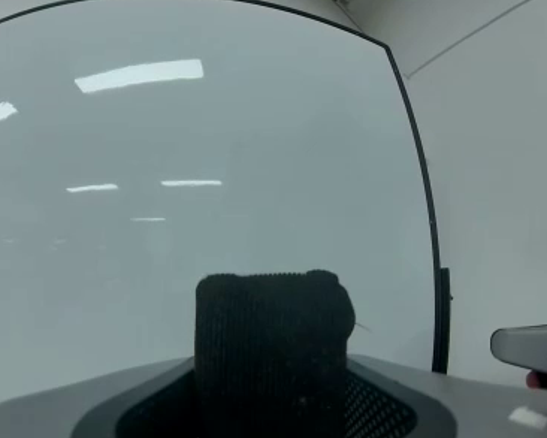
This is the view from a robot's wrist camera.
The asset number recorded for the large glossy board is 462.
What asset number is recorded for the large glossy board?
462

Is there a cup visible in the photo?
No, there is not.

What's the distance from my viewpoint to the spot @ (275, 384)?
I'd estimate 8 centimeters.

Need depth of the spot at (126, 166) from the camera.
25 centimeters.

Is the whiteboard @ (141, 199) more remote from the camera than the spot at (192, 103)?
Nope.

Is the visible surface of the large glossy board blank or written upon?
Blank

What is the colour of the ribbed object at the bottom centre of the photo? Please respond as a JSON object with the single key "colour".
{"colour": "black"}

